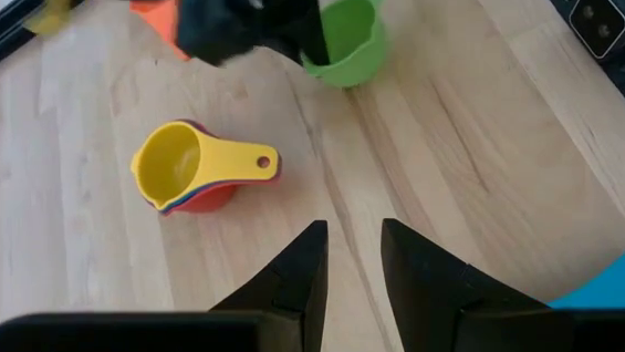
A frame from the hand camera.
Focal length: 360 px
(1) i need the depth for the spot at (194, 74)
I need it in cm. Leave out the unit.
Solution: 41.9
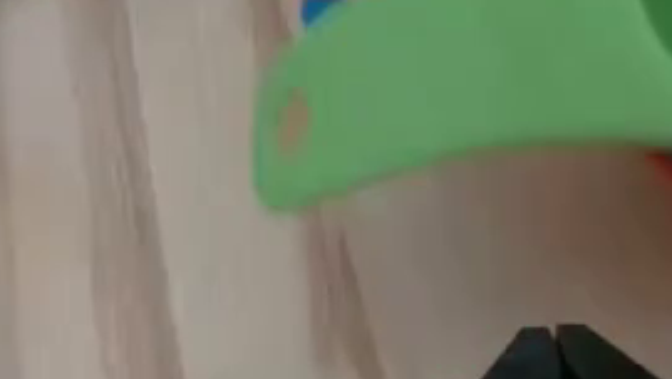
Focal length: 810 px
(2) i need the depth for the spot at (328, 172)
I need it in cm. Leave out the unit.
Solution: 12.3
